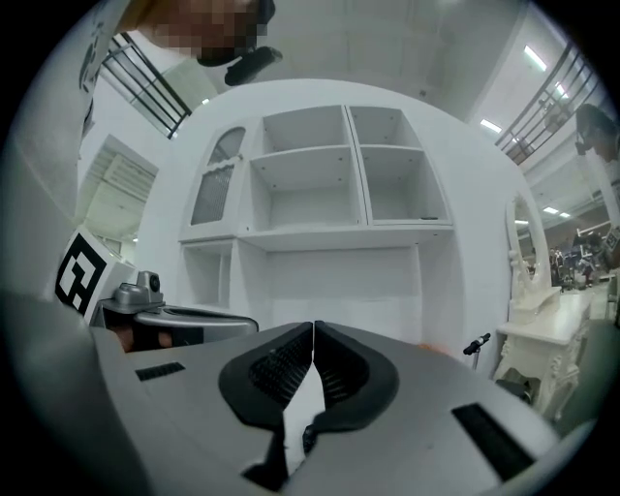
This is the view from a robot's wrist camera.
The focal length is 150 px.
What's the depth of point [410, 319] in this frame? Tell me briefly.
Answer:
Maybe 543mm.
Could you estimate how far point [348, 295] is from the camera? Tell me briefly.
Answer:
Looks like 606mm.
How much farther from the viewer is point [391, 247] than point [201, 224]? Answer in a sentence.
Answer:
That's about 171mm.
